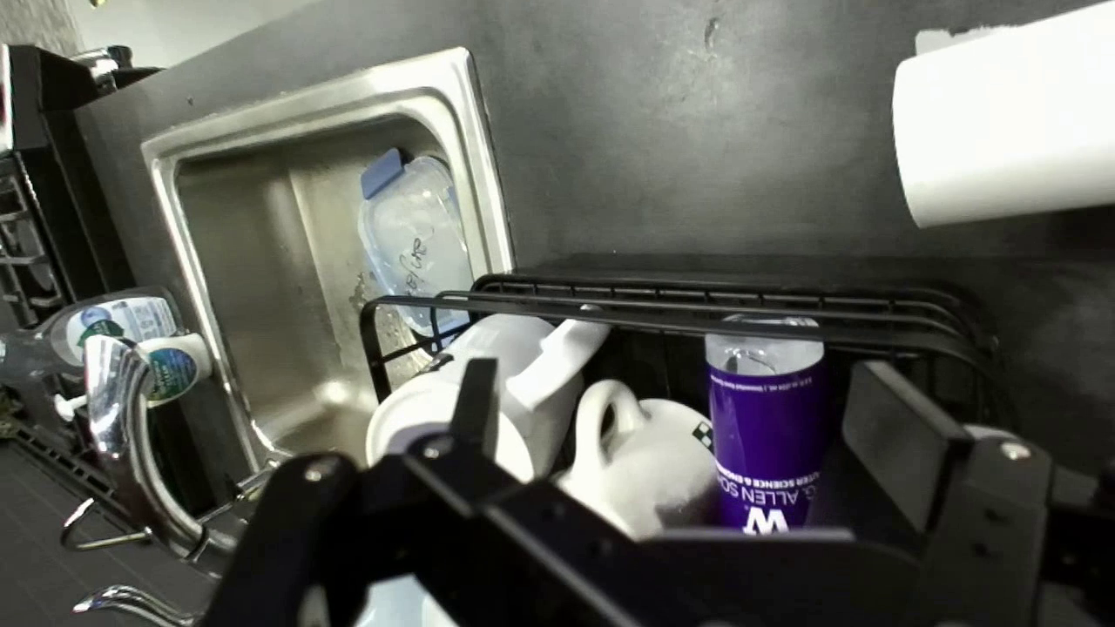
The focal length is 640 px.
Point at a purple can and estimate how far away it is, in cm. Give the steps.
Pixel: (767, 410)
Edge pixels: (713, 435), (829, 427)
Size in pixels = √((829 - 713)² + (435 - 427)²) = 116 px
Physical size ≈ 4.8 cm
Distance from the camera = focal length · physical size / size in pixels = 640 · 4.8 / 116 = 26.5 cm
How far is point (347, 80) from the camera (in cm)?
49.5
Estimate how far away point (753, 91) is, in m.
0.321
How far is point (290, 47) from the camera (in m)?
0.524
